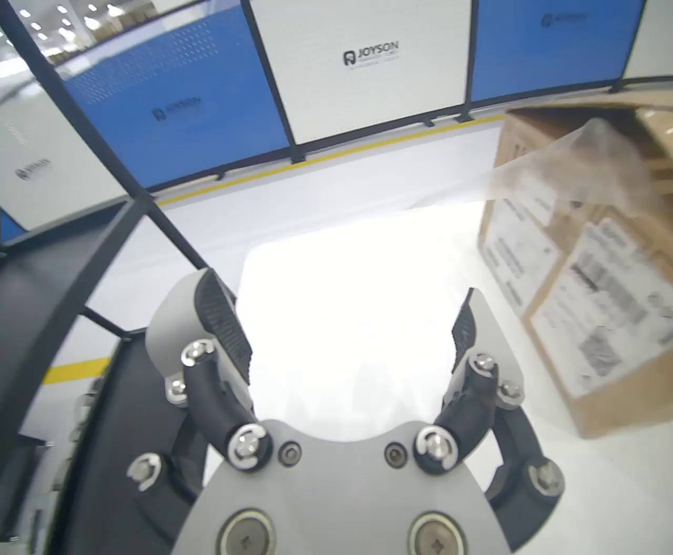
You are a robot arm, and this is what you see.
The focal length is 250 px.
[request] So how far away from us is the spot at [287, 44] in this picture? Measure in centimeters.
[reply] 165.7
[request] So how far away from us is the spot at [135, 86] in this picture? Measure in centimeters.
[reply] 171.6
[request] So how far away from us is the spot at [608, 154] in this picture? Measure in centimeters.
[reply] 13.5
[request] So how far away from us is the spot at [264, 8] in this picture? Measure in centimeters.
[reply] 149.6
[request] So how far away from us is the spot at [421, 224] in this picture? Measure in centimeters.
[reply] 38.1
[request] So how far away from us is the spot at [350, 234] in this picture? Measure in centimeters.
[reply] 40.0
